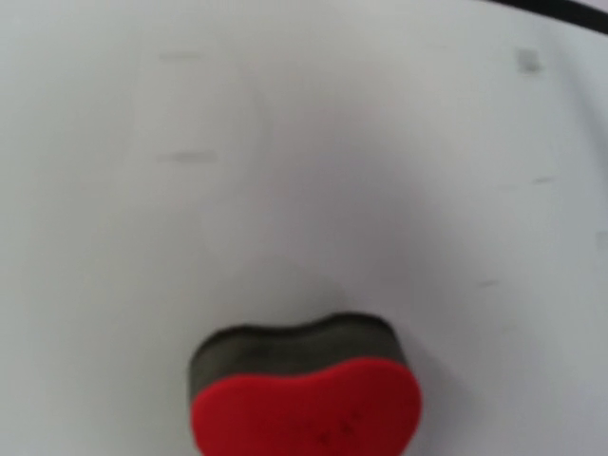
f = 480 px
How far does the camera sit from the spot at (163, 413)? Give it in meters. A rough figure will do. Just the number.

0.08

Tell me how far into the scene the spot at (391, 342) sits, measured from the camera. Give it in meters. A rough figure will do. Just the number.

0.09

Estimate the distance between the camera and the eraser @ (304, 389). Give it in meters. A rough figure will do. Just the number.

0.07

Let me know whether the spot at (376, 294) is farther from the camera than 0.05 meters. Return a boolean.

true

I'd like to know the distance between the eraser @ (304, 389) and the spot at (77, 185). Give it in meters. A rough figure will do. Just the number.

0.05

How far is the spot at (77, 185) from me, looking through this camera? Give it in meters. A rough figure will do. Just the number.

0.07

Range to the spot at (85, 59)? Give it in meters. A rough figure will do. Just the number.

0.06

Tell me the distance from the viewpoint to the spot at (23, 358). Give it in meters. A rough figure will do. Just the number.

0.07

